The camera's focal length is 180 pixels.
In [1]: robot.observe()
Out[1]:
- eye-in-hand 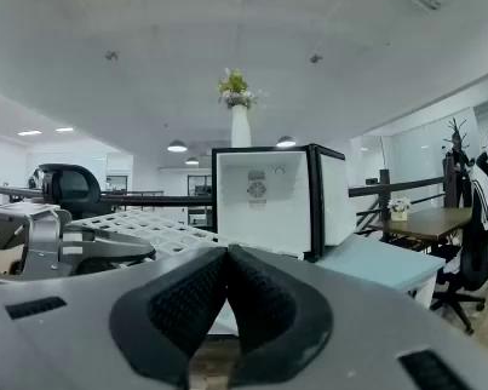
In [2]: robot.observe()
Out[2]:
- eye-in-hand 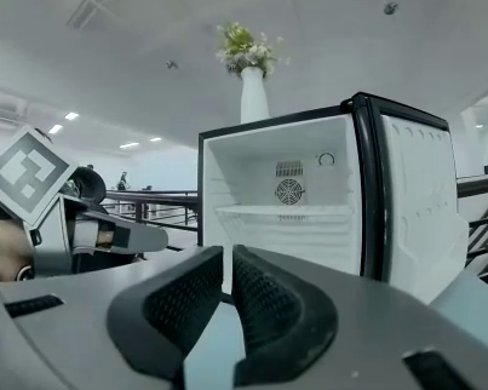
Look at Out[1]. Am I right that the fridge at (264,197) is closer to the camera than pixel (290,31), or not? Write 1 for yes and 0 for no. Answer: 1
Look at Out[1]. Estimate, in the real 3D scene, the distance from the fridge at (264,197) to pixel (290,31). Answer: about 9.8 ft
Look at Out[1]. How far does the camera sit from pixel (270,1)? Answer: about 5.6 ft
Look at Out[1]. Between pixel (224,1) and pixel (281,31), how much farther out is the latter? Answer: about 1.9 ft
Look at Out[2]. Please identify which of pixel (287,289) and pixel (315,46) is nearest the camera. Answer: pixel (287,289)
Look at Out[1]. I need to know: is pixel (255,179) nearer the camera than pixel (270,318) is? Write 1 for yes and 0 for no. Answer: 0
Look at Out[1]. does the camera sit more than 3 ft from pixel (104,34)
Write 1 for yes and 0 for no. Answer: 1
